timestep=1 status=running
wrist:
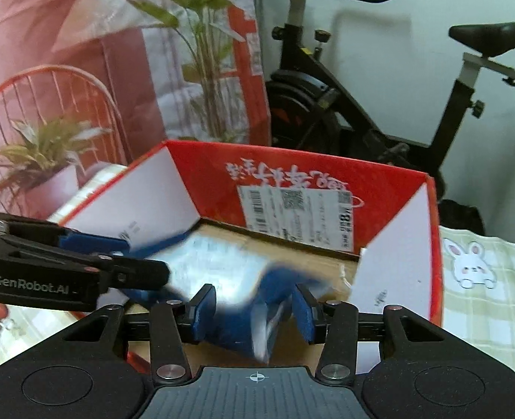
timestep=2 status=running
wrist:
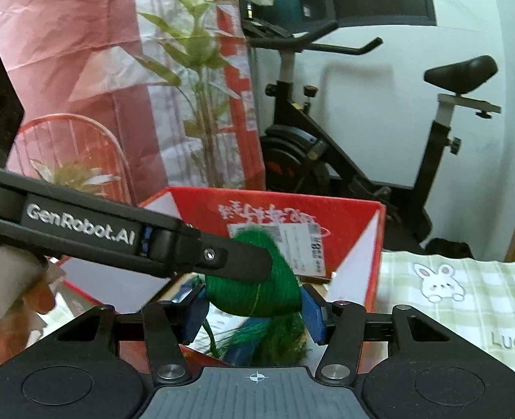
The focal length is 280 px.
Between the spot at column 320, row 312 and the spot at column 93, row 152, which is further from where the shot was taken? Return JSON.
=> {"value": "spot at column 93, row 152"}
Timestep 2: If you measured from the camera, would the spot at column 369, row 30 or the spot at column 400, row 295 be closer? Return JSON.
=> {"value": "spot at column 400, row 295"}
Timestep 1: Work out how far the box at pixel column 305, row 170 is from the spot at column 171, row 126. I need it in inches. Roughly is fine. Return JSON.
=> {"value_in": 22}
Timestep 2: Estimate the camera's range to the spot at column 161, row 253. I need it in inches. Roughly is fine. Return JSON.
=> {"value_in": 3}
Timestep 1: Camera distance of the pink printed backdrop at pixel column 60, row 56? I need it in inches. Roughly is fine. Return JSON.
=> {"value_in": 16}
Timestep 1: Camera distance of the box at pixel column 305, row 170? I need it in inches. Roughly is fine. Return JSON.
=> {"value_in": 11}
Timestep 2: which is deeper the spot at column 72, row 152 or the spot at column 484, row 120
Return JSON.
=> {"value": "spot at column 484, row 120"}
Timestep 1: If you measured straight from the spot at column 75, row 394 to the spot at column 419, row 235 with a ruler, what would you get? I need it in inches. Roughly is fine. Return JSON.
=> {"value_in": 8}
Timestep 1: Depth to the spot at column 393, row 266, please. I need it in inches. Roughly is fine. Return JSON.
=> {"value_in": 8}
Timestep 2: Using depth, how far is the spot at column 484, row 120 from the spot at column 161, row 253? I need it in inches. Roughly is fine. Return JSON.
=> {"value_in": 45}
